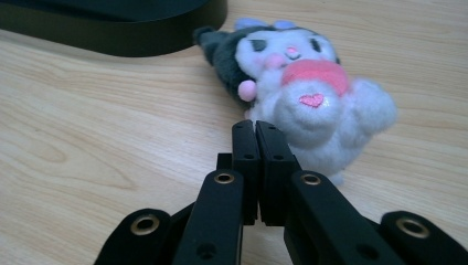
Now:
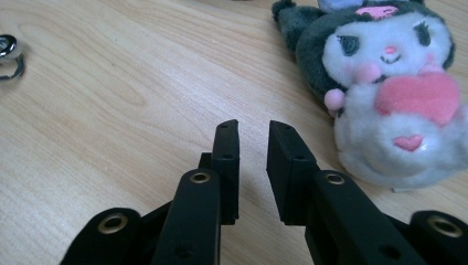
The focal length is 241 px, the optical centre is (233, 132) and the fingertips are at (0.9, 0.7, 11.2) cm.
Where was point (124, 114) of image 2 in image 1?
[43, 173]
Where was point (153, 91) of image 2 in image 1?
[75, 145]
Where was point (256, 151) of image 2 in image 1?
[177, 182]
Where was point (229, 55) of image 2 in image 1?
[149, 101]
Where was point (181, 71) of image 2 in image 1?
[103, 123]
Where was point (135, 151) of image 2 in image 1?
[51, 207]
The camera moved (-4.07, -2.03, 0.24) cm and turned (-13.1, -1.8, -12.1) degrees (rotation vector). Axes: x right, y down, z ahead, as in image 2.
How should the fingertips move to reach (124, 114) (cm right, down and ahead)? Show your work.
Same point in image 1: (43, 173)
Lens distortion: small
Without the rotation = (43, 173) rotated by (13.1, 1.8, 12.1) degrees = (55, 78)
Disparity in x = 55 - 124 = -69 px
Pixels from centre = 55 - 233 = -178 px
Depth = (focal length · move right - pixels from centre · move ahead) / disparity = (241 · (-4.07) - (-178) · 0.24) / (-69) = (-980.87 - (-42.72)) / (-69) = -938.15 / (-69) = 13.6 cm
Right of the camera = (x - centre x) · depth / focal length = (124 - 233) · 13.6 / 241 = -6.2 cm
Down from the camera = (y - centre y) · depth / focal length = (114 - 132) · 13.6 / 241 = -1.0 cm
Offset = (right, down, depth) - fingertips = (-6.2, -1.0, 13.6) - (0.9, 0.7, 11.2) = (-7.1, -1.7, 2.4) cm
Between the fingers? no
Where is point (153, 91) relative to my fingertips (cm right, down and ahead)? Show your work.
Same point in image 1: (75, 145)
Lens distortion: small
Without the rotation = (75, 145) rotated by (13.1, 1.8, 12.1) degrees = (88, 57)
Disparity in x = 88 - 153 = -65 px
Pixels from centre = 88 - 233 = -145 px
Depth = (focal length · move right - pixels from centre · move ahead) / disparity = (241 · (-4.07) - (-145) · 0.24) / (-65) = (-980.87 - (-34.8)) / (-65) = -946.07 / (-65) = 14.6 cm
Right of the camera = (x - centre x) · depth / focal length = (153 - 233) · 14.6 / 241 = -4.8 cm
Down from the camera = (y - centre y) · depth / focal length = (91 - 132) · 14.6 / 241 = -2.5 cm
Offset = (right, down, depth) - fingertips = (-4.8, -2.5, 14.6) - (0.9, 0.7, 11.2) = (-5.7, -3.2, 3.4) cm
Between the fingers? no
